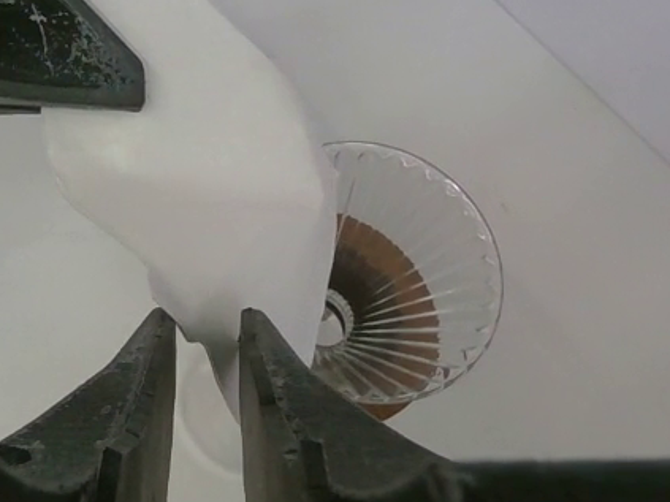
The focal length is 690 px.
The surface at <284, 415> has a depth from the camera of 8.8 cm.
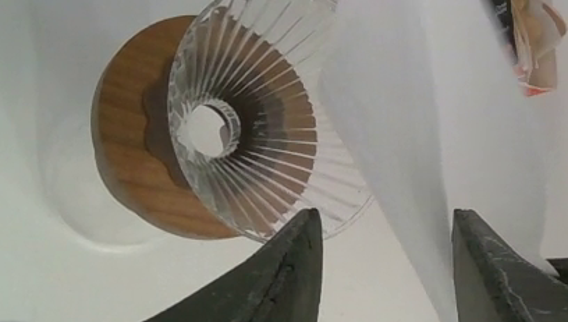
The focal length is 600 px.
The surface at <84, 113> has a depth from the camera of 39.1 cm.
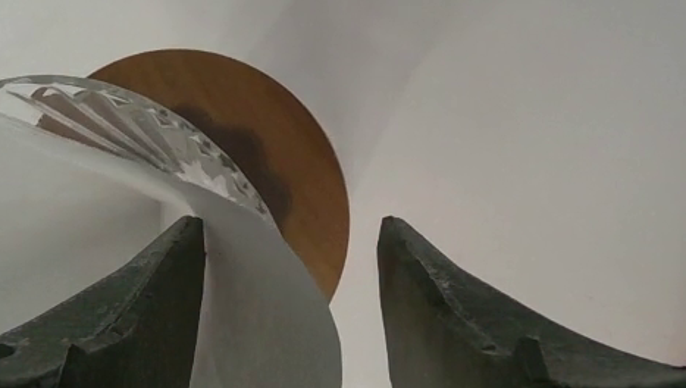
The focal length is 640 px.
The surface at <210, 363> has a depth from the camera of 13.9 cm.
